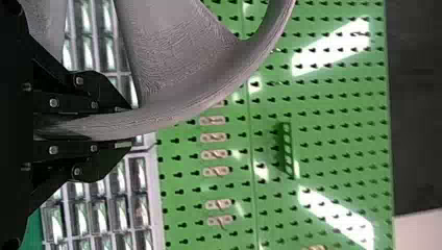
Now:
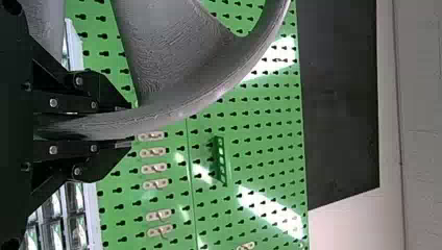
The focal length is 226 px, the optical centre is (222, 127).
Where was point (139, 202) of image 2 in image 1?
[198, 189]
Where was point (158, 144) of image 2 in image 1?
[219, 129]
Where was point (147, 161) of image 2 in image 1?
[207, 147]
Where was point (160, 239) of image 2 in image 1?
[219, 229]
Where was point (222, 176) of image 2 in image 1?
[288, 168]
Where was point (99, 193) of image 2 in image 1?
[161, 176]
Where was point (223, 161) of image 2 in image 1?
[289, 151]
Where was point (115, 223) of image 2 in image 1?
[175, 208]
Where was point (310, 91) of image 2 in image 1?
[399, 70]
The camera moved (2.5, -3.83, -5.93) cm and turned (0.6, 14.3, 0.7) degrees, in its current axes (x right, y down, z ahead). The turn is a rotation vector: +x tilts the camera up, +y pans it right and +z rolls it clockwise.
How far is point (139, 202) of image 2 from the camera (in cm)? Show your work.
In image 1: (198, 189)
Lens distortion: small
Corrected for the turn = (198, 189) rotated by (-0.6, -14.3, -0.7) degrees = (139, 196)
Parallax in y = 196 - 202 = -6 px, too small to triangulate
Estimated depth ≈ 69.2 cm
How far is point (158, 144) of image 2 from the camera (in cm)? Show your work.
In image 1: (219, 129)
Lens distortion: small
Corrected for the turn = (219, 129) rotated by (-0.6, -14.3, -0.7) degrees = (161, 132)
Parallax in y = 132 - 144 = -12 px
Pixels from centre = 132 - 127 = 5 px
Depth = (focal length * move down - pixels from centre * move ahead) / parallax = (226 * (-3.83) - 5 * (-5.93)) / (-12) = (-865.58 - (-29.65)) / (-12) = -835.93 / (-12) = 69.7 cm
